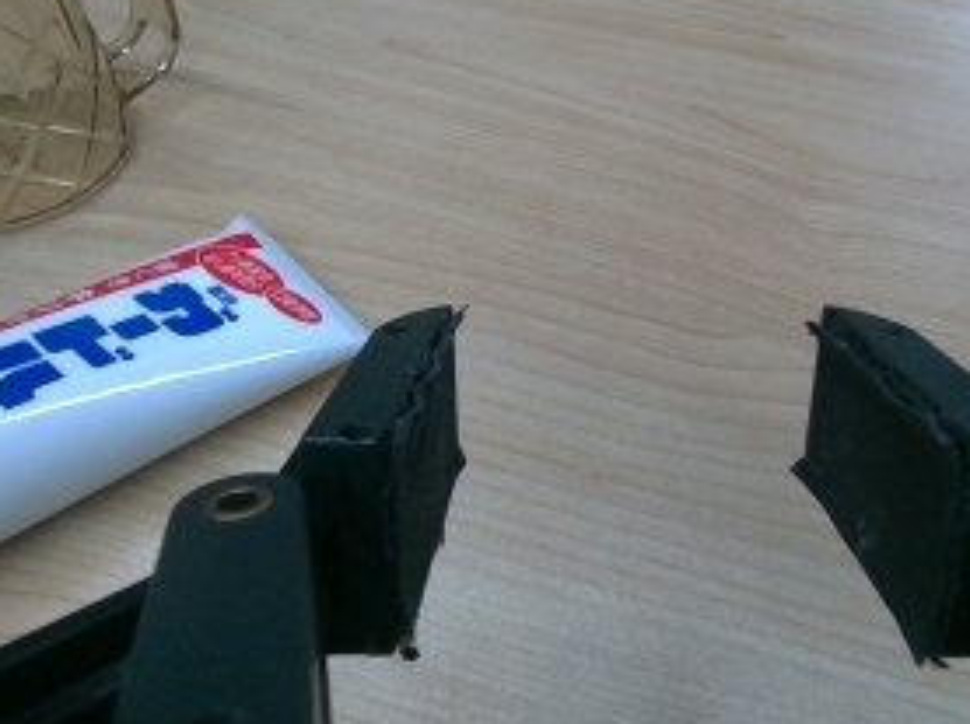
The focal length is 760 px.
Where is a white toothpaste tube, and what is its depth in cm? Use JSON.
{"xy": [1, 428], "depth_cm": 14.5}
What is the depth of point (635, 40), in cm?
29.0
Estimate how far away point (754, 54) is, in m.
0.286
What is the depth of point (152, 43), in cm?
25.4
